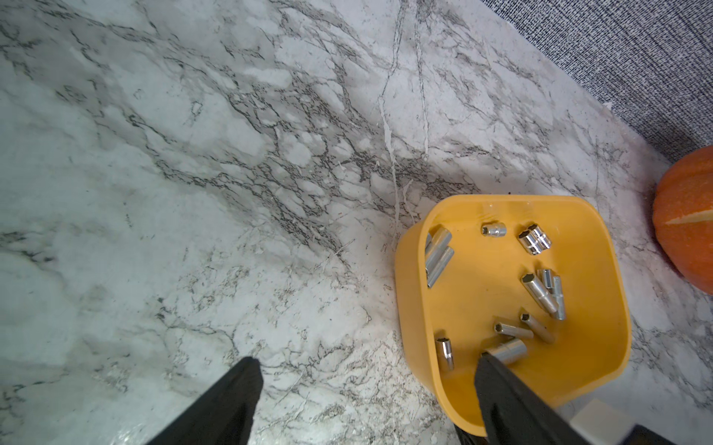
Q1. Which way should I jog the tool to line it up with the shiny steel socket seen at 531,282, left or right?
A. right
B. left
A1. A

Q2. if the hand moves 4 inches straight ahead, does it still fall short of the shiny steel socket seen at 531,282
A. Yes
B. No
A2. A

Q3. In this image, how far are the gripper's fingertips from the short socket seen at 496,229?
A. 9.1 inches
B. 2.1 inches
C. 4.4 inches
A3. A

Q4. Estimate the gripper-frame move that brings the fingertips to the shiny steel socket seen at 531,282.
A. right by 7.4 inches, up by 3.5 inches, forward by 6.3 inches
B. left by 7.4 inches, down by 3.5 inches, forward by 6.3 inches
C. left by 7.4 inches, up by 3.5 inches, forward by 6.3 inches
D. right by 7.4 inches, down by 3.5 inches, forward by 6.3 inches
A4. D

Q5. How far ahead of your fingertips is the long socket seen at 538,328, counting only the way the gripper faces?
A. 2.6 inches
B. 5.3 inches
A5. B

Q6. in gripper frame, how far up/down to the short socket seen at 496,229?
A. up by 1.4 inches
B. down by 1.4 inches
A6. B

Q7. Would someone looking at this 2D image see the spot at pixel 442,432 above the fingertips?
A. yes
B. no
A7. B

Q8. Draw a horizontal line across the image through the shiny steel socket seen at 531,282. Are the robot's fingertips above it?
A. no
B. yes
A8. A

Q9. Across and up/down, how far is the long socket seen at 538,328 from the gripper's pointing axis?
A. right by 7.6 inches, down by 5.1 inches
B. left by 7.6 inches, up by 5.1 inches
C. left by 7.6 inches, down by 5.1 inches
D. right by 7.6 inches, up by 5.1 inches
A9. A

